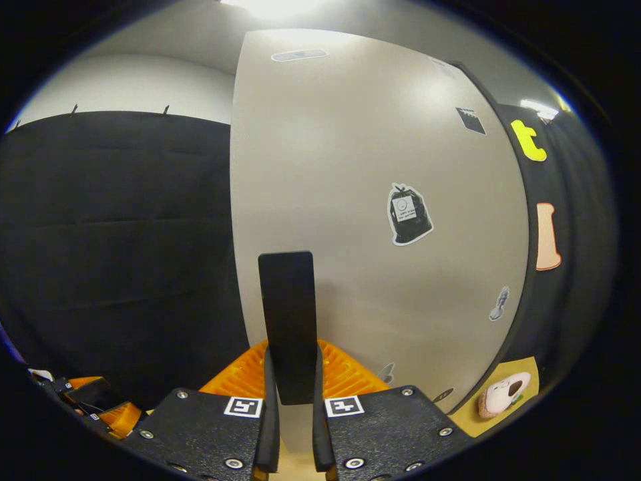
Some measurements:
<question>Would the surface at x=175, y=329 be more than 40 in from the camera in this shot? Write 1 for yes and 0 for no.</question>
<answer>0</answer>
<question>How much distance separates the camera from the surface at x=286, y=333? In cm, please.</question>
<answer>11.7 cm.</answer>
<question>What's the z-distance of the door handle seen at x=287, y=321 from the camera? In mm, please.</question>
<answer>118 mm.</answer>
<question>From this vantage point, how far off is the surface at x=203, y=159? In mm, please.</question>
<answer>502 mm.</answer>
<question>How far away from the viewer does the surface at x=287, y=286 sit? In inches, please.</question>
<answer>4.6 in.</answer>
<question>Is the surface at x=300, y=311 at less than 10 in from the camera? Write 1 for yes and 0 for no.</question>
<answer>1</answer>
